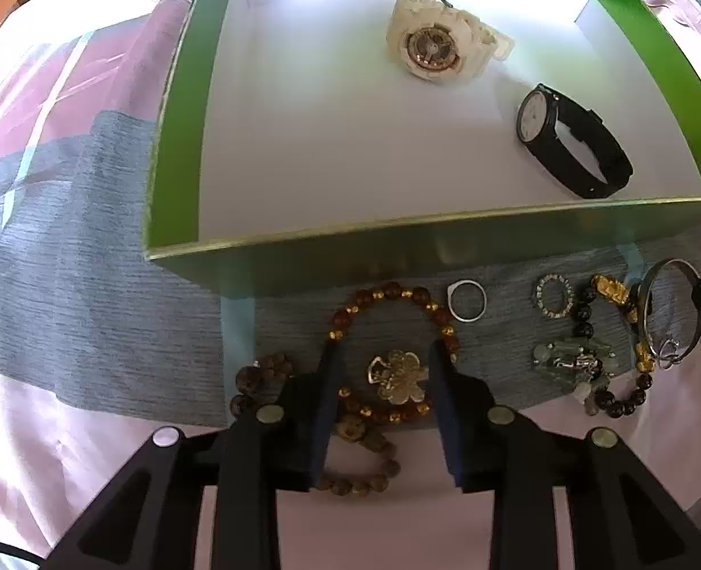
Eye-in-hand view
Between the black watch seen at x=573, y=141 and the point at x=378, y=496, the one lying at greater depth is the black watch seen at x=573, y=141.
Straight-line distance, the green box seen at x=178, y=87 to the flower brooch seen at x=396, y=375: 134 mm.
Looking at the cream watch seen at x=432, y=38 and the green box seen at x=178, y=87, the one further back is the cream watch.
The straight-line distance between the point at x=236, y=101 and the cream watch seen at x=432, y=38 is 106 mm.
